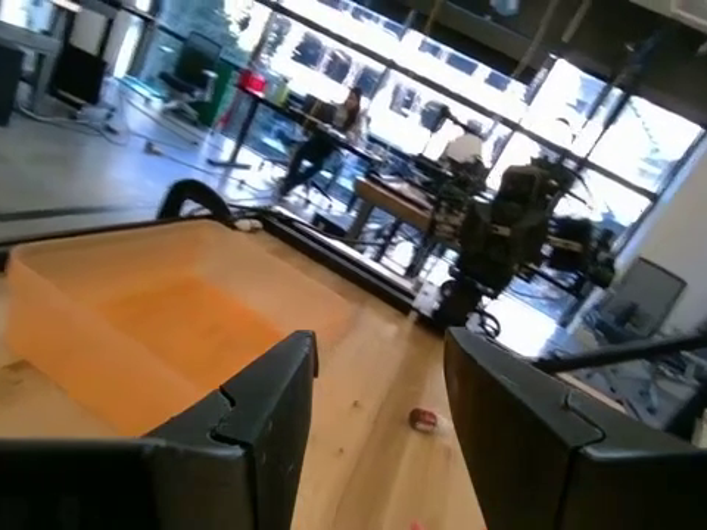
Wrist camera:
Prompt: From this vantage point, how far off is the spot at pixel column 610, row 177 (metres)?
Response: about 3.69 meters

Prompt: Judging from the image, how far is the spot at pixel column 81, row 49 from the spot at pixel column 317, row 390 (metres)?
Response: about 3.99 meters

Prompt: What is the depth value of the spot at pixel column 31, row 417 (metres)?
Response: about 0.27 meters

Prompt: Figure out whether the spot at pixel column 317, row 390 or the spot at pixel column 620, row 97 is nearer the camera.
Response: the spot at pixel column 317, row 390

